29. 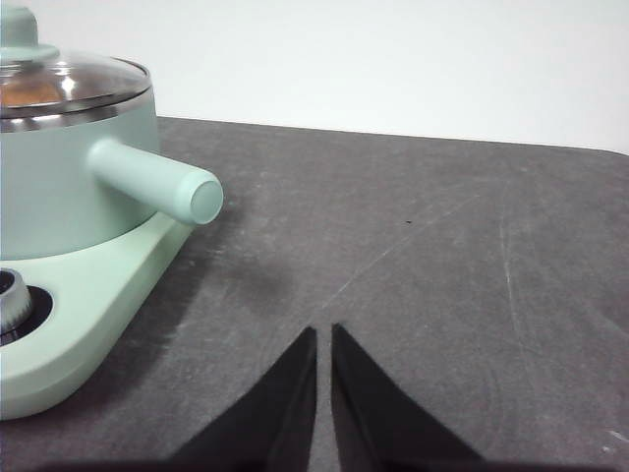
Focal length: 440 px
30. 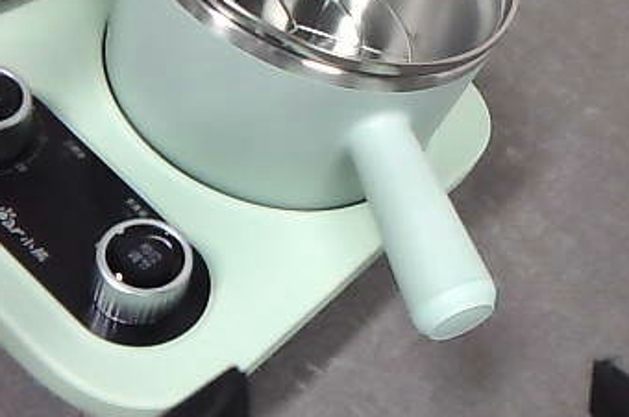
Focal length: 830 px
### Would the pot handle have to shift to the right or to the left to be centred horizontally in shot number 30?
left

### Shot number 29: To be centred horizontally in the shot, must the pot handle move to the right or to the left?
right

